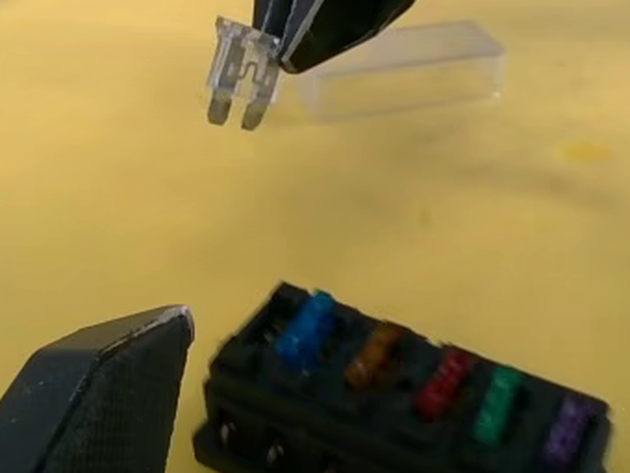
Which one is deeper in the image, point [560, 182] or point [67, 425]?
Point [560, 182]

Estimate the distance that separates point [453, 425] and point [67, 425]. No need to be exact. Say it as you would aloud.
Four inches

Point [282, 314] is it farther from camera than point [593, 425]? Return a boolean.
True

